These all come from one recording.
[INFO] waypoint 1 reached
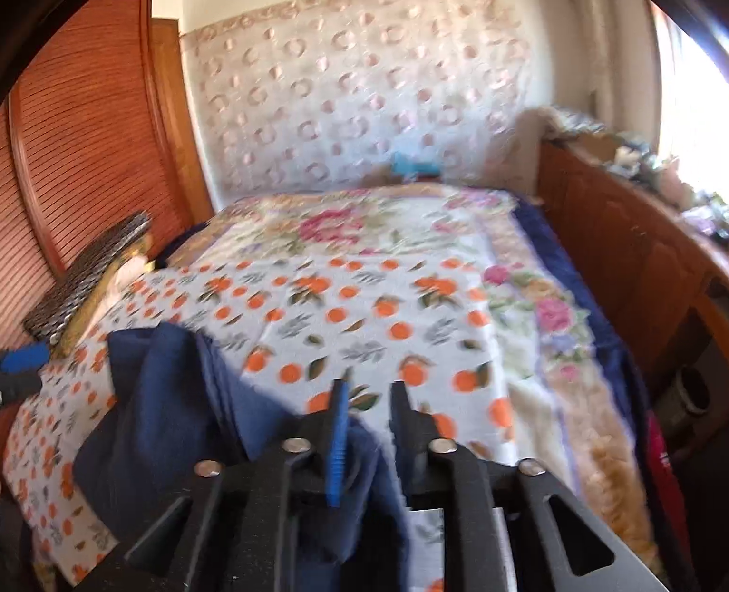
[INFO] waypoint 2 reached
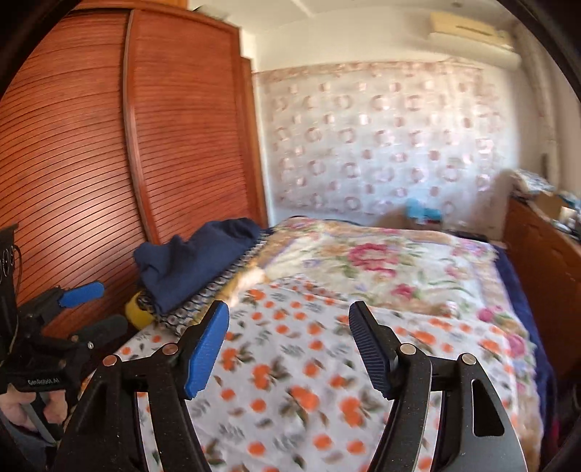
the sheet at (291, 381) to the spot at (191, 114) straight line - 1099 millimeters
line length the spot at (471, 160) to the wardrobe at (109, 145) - 2237 millimeters
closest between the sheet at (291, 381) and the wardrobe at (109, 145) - The sheet
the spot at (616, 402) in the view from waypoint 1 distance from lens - 388 millimeters
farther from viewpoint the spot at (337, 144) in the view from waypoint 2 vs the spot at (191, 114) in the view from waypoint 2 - The spot at (337, 144) in the view from waypoint 2
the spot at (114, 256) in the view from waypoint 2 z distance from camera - 681 millimeters
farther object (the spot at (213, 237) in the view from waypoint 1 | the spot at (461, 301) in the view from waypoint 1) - The spot at (213, 237) in the view from waypoint 1
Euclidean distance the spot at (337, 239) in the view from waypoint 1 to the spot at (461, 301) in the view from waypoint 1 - 724 millimeters
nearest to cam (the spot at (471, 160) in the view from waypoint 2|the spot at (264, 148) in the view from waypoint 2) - The spot at (471, 160) in the view from waypoint 2
